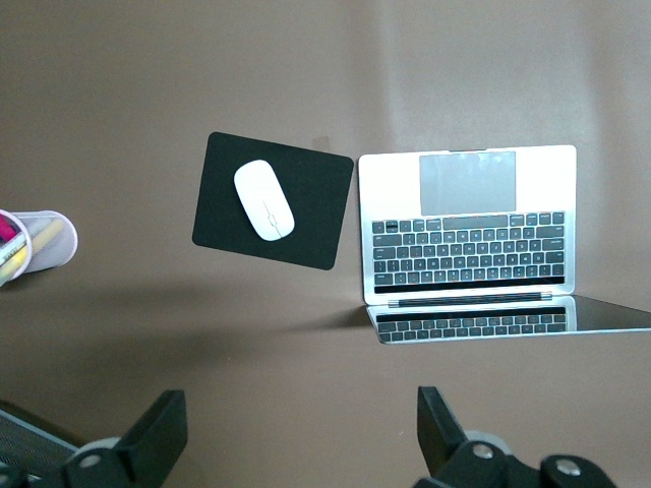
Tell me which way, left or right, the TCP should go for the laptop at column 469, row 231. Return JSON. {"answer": "right"}
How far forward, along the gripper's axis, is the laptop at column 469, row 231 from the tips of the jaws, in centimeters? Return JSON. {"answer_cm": 39.6}
